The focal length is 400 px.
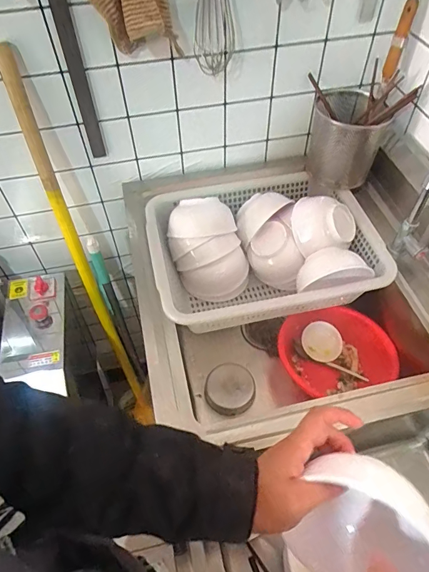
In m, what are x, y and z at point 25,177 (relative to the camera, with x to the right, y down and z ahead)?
(-0.414, -0.238, 0.887)

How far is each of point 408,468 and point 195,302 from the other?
508 millimetres

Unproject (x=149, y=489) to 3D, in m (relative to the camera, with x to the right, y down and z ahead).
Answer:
(-0.057, 0.179, 0.356)

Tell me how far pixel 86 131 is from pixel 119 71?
0.152 m

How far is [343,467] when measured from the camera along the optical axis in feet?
1.260

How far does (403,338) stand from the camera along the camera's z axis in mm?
857

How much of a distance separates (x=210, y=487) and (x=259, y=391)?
1.685ft

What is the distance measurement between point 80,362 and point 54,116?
83.9 cm

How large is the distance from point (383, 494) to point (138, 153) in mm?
795

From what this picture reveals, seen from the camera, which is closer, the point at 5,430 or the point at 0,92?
the point at 5,430

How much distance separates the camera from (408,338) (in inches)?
33.62

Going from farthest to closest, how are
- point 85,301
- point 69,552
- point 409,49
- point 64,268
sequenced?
point 85,301, point 64,268, point 409,49, point 69,552

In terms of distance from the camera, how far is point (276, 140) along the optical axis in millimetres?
946

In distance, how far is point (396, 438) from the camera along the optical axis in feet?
2.475

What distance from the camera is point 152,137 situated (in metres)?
0.885

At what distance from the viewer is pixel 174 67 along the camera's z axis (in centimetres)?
79.5

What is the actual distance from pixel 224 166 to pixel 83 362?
2.891ft

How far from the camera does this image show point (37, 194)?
942mm

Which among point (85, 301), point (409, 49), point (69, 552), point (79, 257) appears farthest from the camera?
point (85, 301)

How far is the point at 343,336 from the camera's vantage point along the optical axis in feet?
2.881

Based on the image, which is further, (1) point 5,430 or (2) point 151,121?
(2) point 151,121

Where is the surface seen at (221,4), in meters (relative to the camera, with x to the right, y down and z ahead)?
(0.012, -0.500, 0.720)

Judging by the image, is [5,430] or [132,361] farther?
[132,361]
